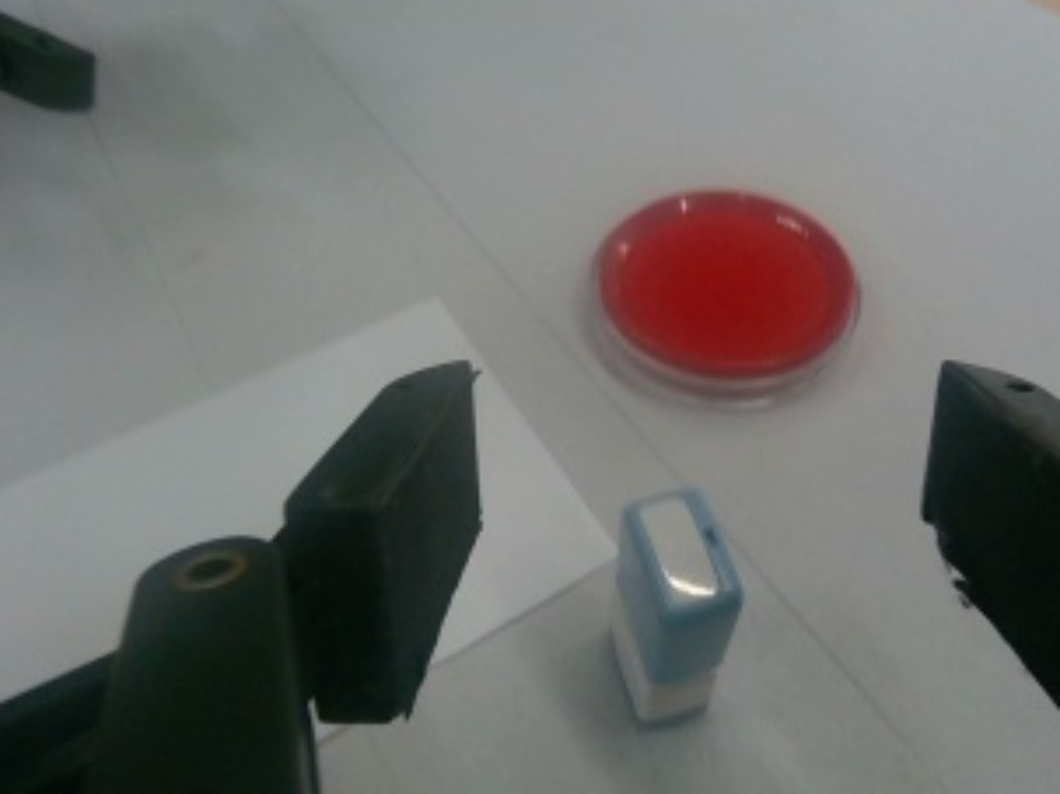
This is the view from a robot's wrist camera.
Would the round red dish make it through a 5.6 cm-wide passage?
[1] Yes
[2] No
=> 2
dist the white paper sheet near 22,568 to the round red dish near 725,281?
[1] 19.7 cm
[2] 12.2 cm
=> 1
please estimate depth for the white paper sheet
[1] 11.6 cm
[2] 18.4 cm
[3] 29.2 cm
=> 2
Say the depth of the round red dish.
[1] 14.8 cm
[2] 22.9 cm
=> 2
